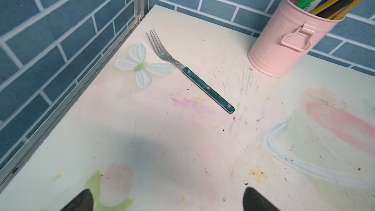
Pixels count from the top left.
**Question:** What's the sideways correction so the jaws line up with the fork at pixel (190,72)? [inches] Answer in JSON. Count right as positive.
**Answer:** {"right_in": 1.9}

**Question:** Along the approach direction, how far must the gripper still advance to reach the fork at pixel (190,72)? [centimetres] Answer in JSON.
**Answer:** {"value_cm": 23.1}

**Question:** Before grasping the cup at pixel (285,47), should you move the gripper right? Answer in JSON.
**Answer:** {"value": true}

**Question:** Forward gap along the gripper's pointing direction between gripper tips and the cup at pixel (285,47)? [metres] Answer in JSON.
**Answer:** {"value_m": 0.232}

